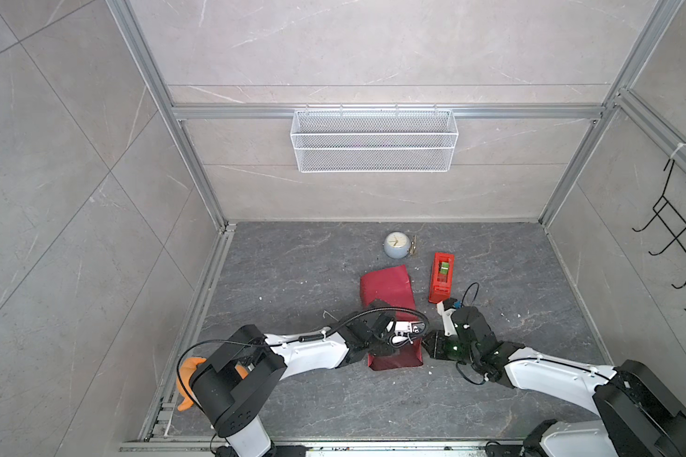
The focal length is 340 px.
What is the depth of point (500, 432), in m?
0.80
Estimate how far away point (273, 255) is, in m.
1.14
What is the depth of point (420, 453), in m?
0.77
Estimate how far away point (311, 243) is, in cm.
116.8
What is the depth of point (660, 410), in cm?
44.7
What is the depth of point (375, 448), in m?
0.79
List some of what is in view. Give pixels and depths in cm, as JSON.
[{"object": "white wire mesh basket", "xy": [316, 146], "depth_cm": 95.2}, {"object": "small round white clock", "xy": [397, 244], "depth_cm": 110.8}]
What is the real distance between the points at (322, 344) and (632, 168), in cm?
89.2
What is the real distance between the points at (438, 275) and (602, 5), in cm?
74.2
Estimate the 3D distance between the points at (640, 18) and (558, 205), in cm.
55.4
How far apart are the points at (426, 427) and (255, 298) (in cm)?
59.5
